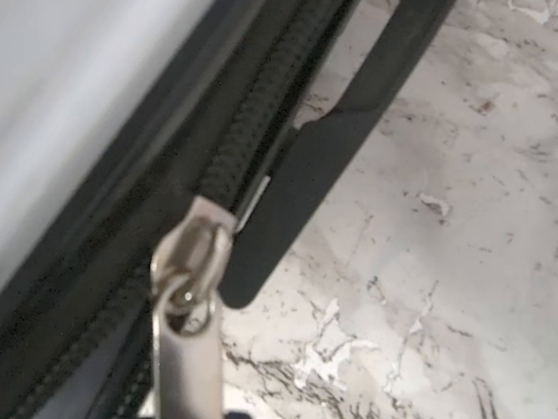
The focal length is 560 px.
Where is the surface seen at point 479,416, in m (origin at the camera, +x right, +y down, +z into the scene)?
(0.065, 0.064, 0.219)

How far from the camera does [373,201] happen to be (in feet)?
0.715

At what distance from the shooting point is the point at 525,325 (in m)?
0.221

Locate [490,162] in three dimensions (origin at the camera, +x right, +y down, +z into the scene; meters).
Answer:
(0.074, -0.018, 0.222)

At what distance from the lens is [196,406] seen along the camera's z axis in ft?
0.274

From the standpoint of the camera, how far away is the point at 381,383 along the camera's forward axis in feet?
0.710

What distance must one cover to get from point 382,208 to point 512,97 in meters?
0.062

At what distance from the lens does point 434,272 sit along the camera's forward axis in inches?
8.63

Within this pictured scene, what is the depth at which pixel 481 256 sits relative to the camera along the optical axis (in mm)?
221

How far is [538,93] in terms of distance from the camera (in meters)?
0.225

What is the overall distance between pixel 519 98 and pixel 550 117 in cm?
1.2

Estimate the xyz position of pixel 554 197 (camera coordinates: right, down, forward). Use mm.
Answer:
(95, -6, 224)

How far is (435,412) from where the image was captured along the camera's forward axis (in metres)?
0.217

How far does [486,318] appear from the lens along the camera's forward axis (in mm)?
220

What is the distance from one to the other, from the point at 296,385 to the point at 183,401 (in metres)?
0.136

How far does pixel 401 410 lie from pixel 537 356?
1.95 inches
